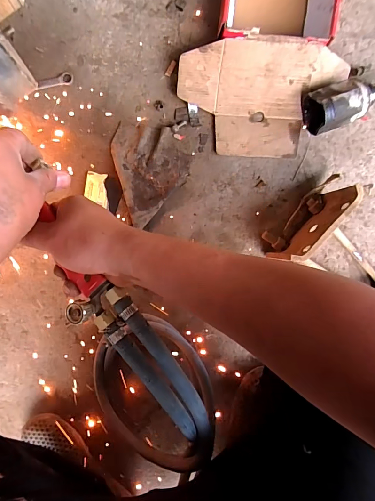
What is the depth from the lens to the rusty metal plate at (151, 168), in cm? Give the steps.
Edge pixels: (142, 124), (142, 228)
Actual size across the line of sight ≈ 19.9 cm
Size in pixels = 228 − 124 = 104 px
Focal length ≈ 320 px
Distance from the camera = focal length × actual size / size in pixels = 320 × 19.9 / 104 = 61.2 cm
